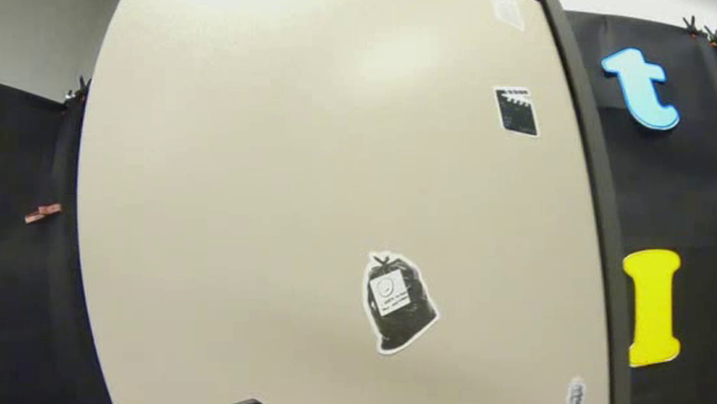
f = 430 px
Q: Guess how far the point at <669, 16> is from the lens. (Unit: m) Round it. Digits only.
A: 1.07
Q: How far back from the lens is the point at <657, 360>? (Unit: m) Round it. Digits only.
A: 0.84
Q: In this picture, how far from the camera is the point at <614, 84>? (Unit: m) Round it. Digits only.
A: 1.02
Q: What's the length of the vector from the point at <637, 156> to the point at <690, 74>? (Unit: m) Round it. Digits only.
A: 0.43
